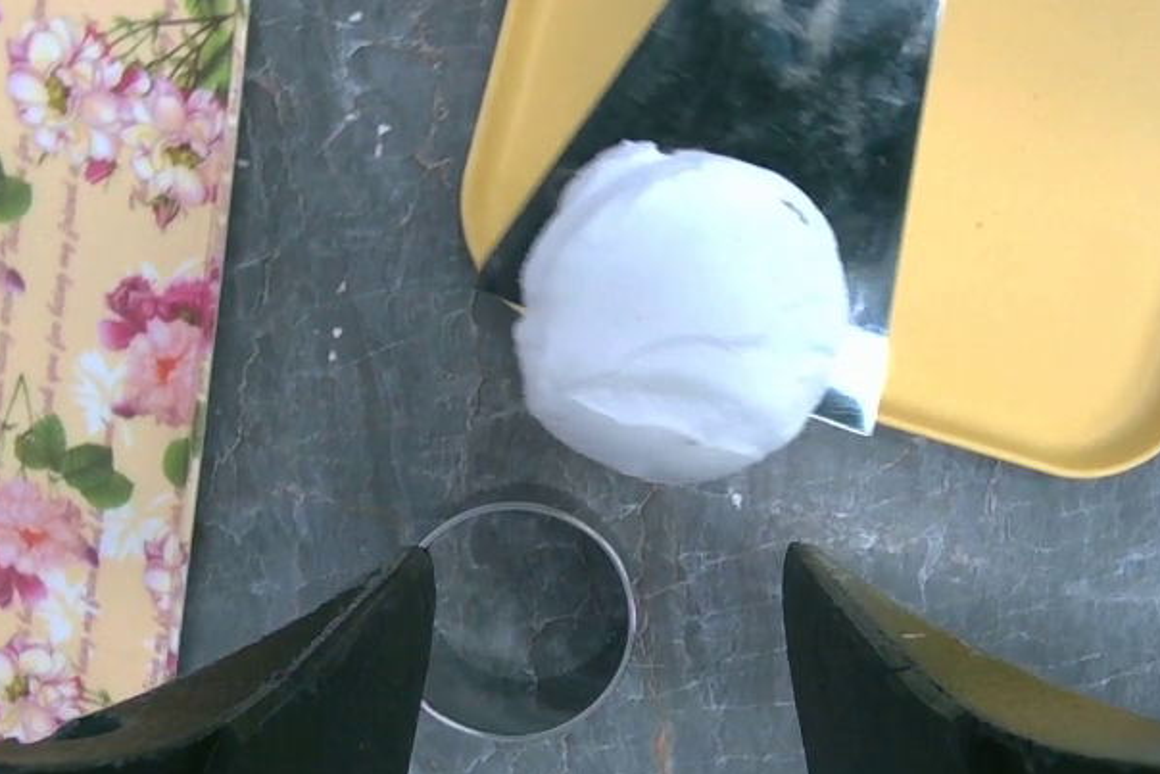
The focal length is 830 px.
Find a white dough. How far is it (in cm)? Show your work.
Pixel: (684, 325)
Edge pixels: (617, 470), (742, 162)
Size in pixels = √((742 − 617)² + (470 − 162)²) = 332 px
Real size ≈ 5.8 cm
Distance = focal length × real size / size in pixels = 830 × 5.8 / 332 = 14.5 cm
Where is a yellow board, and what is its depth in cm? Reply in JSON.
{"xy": [1120, 110], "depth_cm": 23.5}
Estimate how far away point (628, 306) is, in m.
0.14
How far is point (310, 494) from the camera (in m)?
0.26
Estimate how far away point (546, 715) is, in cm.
25.8
